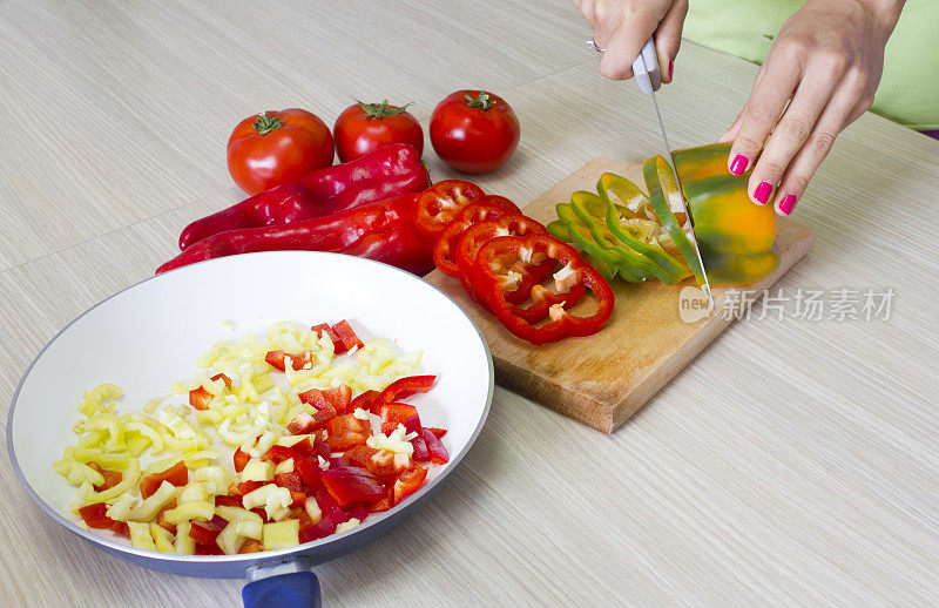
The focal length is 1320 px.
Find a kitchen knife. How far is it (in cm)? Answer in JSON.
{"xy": [649, 87], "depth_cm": 82.9}
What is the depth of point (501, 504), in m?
0.698
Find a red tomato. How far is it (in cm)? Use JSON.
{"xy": [277, 149], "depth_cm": 90.8}
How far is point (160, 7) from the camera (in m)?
1.229
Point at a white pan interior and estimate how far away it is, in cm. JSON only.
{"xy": [248, 301], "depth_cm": 79.8}
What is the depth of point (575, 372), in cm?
75.0
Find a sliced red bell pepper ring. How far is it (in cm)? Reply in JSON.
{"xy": [568, 276], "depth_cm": 79.3}
